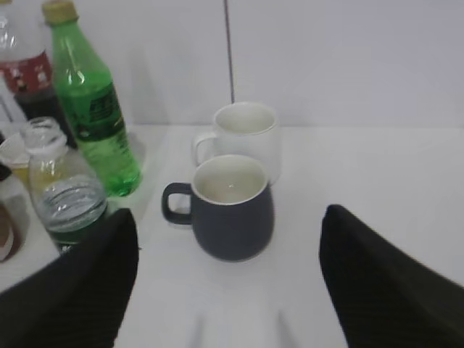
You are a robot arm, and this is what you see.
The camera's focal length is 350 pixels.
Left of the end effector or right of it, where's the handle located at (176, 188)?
left
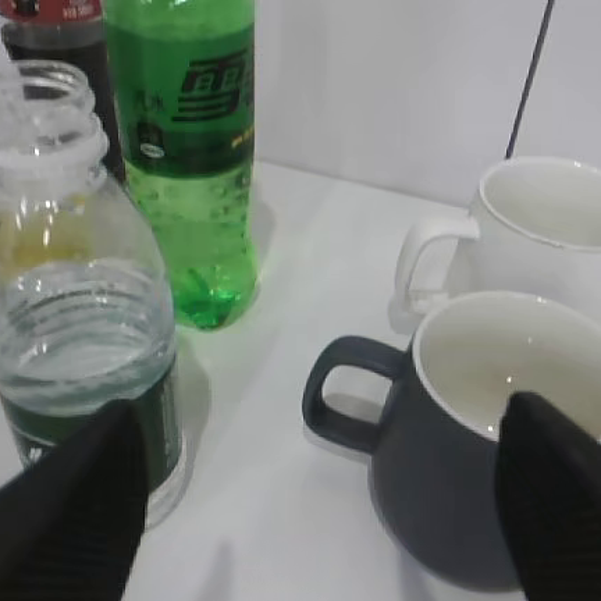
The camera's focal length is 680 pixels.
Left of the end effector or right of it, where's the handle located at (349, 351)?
right
